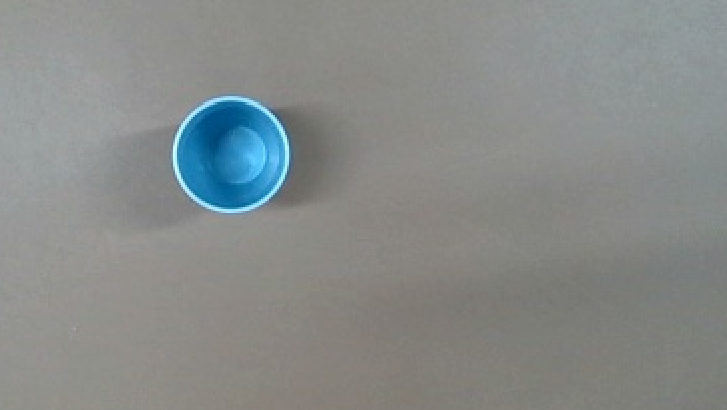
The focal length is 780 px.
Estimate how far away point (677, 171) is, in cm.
62.5
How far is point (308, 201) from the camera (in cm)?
62.3
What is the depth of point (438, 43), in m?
0.613
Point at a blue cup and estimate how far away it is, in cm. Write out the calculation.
Location: (231, 151)
Edges: (189, 195), (272, 113)
Apparent size = √((272 − 189)² + (195 − 113)²) = 117 px
Physical size ≈ 8.4 cm
Depth = focal length × physical size ÷ apparent size = 780 × 8.4 ÷ 117 = 56.0 cm
